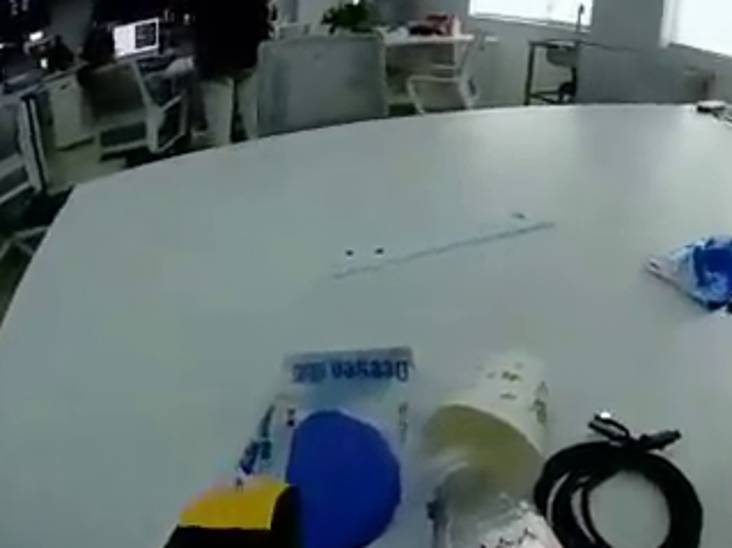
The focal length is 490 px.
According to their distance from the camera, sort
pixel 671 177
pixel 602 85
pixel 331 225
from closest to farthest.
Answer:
pixel 331 225 → pixel 671 177 → pixel 602 85

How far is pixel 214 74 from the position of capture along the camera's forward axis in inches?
95.47

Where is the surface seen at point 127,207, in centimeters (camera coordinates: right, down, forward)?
(-42.3, -10.9, 76.1)

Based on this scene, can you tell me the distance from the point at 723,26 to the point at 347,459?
2905 millimetres

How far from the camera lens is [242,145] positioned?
0.989m

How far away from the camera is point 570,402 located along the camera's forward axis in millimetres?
332

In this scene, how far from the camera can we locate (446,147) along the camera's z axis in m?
0.876

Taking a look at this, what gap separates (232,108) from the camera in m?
2.617

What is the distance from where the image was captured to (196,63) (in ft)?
8.154

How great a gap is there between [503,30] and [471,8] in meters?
0.707

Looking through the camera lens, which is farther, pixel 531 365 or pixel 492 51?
pixel 492 51

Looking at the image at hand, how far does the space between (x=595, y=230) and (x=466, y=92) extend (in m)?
2.401

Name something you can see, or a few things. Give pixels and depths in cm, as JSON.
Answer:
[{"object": "standing person", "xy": [228, 19], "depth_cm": 227.2}, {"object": "paper cup", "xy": [492, 413], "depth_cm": 24.6}, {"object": "thin pale strip", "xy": [441, 246], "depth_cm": 55.2}, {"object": "white table", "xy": [189, 306], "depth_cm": 49.3}, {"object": "crumpled blue packet", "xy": [707, 271], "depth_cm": 43.8}, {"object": "round blue disc", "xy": [338, 489], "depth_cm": 28.1}]

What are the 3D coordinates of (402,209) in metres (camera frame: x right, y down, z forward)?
(0.048, -0.086, 0.648)

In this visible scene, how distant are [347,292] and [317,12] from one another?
585.6cm

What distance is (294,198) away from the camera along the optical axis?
27.92 inches

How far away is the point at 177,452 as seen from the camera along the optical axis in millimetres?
331

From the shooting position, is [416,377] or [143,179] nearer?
[416,377]
